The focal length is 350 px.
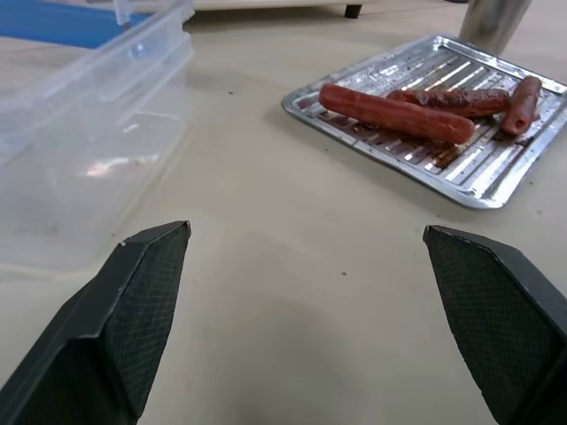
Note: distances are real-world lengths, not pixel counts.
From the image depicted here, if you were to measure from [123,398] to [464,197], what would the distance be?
0.176 m

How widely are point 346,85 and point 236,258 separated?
0.181 m

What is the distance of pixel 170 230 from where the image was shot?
89mm

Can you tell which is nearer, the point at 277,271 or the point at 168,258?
the point at 168,258

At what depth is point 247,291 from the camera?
133 mm

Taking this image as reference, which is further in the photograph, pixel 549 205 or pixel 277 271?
pixel 549 205

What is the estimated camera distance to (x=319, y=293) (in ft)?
0.444

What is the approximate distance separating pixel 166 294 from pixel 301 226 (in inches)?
3.41

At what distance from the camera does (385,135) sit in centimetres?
22.4

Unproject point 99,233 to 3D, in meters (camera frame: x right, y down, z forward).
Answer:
(-0.078, 0.009, 0.148)

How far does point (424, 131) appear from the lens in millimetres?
216

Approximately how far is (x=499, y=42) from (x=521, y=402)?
1.329 feet

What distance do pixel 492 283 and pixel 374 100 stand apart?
17.8 centimetres

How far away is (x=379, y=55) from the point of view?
0.319m

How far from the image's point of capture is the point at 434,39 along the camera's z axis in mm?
364

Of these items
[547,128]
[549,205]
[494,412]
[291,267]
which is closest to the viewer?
[494,412]

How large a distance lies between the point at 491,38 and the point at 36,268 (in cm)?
43.2

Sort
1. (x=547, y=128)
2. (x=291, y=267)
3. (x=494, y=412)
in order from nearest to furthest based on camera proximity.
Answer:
(x=494, y=412) < (x=291, y=267) < (x=547, y=128)

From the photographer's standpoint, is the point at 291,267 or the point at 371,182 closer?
the point at 291,267

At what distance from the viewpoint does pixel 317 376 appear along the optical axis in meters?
0.112

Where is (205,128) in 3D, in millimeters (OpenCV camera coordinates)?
(-47, -52, 214)

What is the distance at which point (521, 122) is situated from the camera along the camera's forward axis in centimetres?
22.4

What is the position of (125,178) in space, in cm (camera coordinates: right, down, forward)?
(-7.9, -1.8, 17.5)
